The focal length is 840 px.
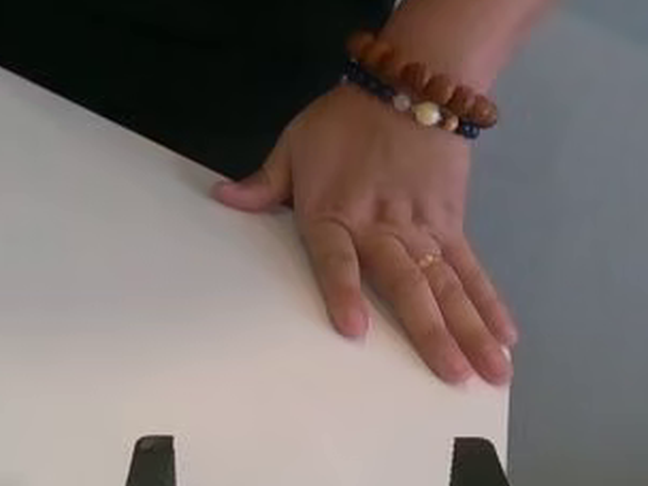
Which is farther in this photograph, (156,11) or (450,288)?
(156,11)

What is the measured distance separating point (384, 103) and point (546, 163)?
2.863ft

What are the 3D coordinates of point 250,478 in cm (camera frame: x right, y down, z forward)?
(-2.5, 7.8, 27.8)

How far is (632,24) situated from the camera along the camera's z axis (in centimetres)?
116.1

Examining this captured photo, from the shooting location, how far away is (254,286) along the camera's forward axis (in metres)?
0.386

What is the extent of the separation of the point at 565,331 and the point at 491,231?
0.666 ft

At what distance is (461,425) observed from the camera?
1.177ft

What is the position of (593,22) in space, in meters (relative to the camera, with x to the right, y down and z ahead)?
(0.364, -0.300, 1.169)

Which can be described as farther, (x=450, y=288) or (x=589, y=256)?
(x=589, y=256)

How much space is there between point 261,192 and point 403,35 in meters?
0.110

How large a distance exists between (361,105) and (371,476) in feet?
0.675

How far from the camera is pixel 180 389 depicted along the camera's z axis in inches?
11.94

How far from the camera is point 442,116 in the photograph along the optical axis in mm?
432

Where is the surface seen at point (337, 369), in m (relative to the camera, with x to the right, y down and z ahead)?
(0.005, 0.053, 0.357)

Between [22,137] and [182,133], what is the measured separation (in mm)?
145

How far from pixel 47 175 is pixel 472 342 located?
0.217 meters

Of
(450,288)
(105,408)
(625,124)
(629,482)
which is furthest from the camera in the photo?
(629,482)

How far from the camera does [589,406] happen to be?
4.571ft

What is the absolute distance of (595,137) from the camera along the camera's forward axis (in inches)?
48.35

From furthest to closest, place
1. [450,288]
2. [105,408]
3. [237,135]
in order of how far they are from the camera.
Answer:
[237,135] > [450,288] > [105,408]

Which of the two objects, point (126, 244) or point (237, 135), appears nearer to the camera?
point (126, 244)

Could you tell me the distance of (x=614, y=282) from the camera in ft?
4.278

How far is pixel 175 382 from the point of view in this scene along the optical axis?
30.4 cm
